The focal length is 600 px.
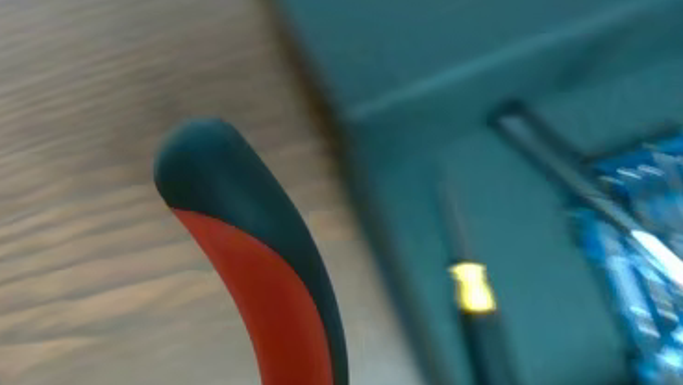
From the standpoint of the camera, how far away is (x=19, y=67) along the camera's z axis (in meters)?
0.31

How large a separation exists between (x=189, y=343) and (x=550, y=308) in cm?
17.3

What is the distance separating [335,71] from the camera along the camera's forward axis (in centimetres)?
23.5

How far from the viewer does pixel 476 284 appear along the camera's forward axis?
0.914ft

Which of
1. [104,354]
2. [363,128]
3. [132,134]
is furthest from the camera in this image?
[132,134]

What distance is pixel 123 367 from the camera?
27.7cm

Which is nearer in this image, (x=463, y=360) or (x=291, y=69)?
(x=463, y=360)

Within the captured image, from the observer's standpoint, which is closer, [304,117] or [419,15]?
[419,15]

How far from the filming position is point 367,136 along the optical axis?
23.4 cm

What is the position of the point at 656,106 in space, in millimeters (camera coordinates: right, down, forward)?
(157, -42, 312)

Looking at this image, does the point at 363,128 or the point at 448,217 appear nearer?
the point at 363,128

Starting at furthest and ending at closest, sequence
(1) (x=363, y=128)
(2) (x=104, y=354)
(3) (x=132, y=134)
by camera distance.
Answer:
(3) (x=132, y=134), (2) (x=104, y=354), (1) (x=363, y=128)

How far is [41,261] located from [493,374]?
0.734ft

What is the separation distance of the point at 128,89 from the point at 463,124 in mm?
169

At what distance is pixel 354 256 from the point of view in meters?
0.29

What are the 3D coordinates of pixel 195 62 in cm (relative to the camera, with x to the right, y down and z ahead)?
(-7.6, -6.7, 31.5)

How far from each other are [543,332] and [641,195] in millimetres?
80

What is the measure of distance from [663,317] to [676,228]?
4.3 cm

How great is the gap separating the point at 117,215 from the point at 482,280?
0.590ft

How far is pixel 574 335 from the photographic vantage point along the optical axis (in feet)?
0.93

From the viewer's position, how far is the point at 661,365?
0.903 feet

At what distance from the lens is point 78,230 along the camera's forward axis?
29.2cm

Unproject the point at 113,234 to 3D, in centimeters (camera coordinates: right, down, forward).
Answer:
(-11.3, 2.1, 29.2)
